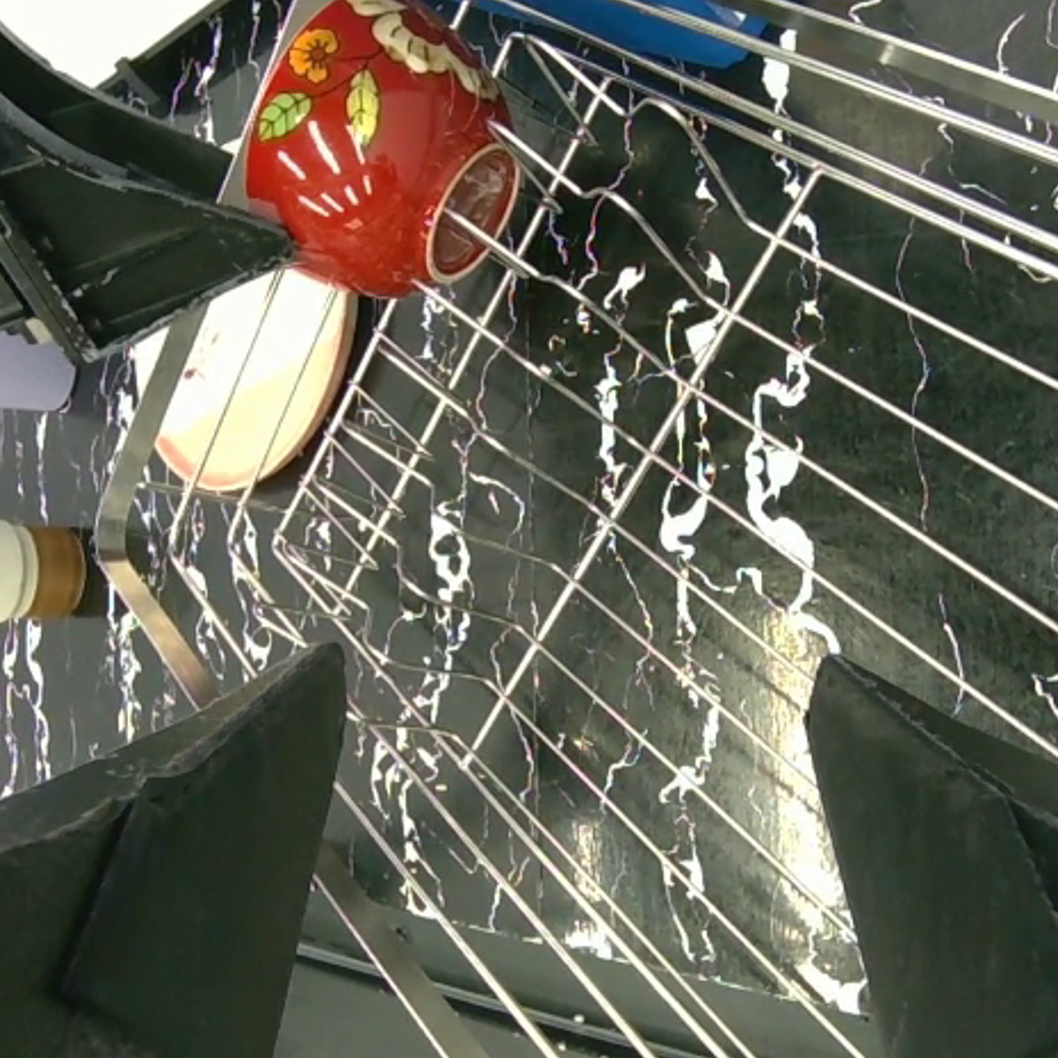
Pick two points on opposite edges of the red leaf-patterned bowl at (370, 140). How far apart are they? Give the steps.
Actual span ≈ 9.2 cm
Edge pixels: (295, 238), (476, 58)
Span in the image = sqrt((476 - 295)^2 + (238 - 58)^2) = 255 px
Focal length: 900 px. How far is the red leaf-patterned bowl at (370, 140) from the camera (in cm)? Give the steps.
Distance = focal length * actual span / span in the image = 900 * 9.2 / 255 = 32.5 cm
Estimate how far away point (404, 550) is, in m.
0.453
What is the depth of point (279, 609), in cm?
49.7
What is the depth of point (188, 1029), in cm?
9.2
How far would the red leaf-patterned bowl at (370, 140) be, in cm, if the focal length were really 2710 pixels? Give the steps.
Distance = focal length * actual span / span in the image = 2710 * 9.2 / 255 = 97.8 cm
